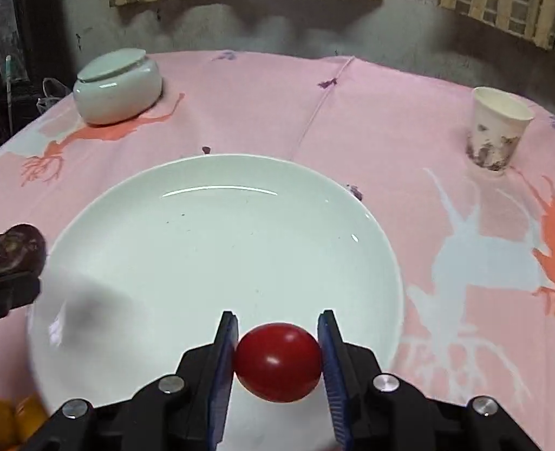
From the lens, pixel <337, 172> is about 31.9 cm away.
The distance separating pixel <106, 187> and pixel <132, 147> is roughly 7.0 cm.
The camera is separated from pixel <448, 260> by 24.1 cm.
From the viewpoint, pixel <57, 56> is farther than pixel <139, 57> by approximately 69.7 cm.
